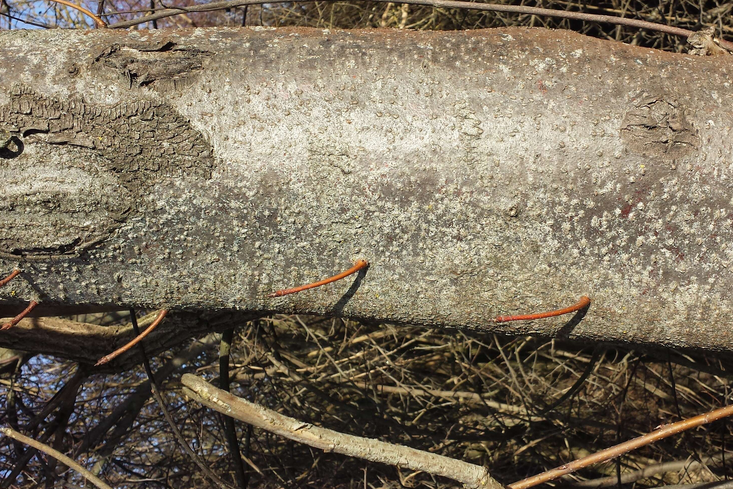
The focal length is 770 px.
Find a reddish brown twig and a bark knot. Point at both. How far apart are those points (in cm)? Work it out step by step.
Reddish brown twig: pixel (323, 281), depth ≈ 37.9 cm
Bark knot: pixel (61, 171), depth ≈ 36.1 cm
Difference across the image ≈ 13.2 cm
Depth difference = 37.9 − 36.1 = 1.8 cm
Total distance = √(difference across the image² + depth difference²) = √(13.2² + 1.8²) = 13.3 cm
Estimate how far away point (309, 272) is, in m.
0.383
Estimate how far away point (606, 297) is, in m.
0.383
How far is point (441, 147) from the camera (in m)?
0.357
